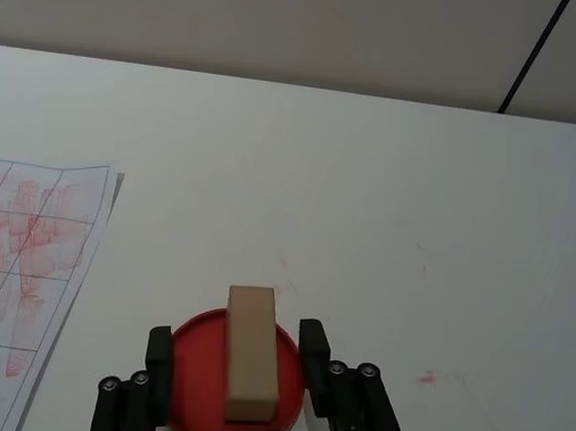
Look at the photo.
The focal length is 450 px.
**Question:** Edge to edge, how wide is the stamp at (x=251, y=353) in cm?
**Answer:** 1.7 cm

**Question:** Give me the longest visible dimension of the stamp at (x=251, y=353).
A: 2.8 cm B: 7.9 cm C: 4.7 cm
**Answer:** C: 4.7 cm

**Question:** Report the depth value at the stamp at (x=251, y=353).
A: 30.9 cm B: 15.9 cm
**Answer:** B: 15.9 cm

